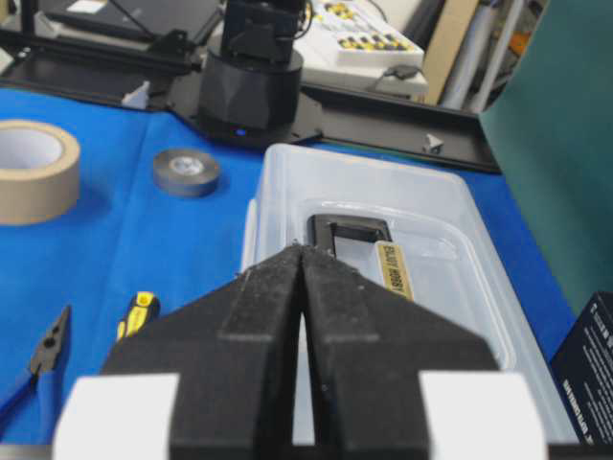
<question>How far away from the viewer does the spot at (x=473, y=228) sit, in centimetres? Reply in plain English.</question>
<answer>The spot at (x=473, y=228) is at a depth of 49.2 centimetres.</answer>
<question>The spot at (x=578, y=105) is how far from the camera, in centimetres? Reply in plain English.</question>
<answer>The camera is separated from the spot at (x=578, y=105) by 57.2 centimetres.</answer>
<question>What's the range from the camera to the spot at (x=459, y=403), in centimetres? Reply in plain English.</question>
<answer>The spot at (x=459, y=403) has a depth from the camera of 8.1 centimetres.</answer>
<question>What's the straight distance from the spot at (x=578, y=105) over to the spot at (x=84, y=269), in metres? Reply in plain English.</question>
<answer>distance from the spot at (x=578, y=105) to the spot at (x=84, y=269) is roughly 0.462 metres</answer>
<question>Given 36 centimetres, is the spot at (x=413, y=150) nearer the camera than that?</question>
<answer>No.</answer>
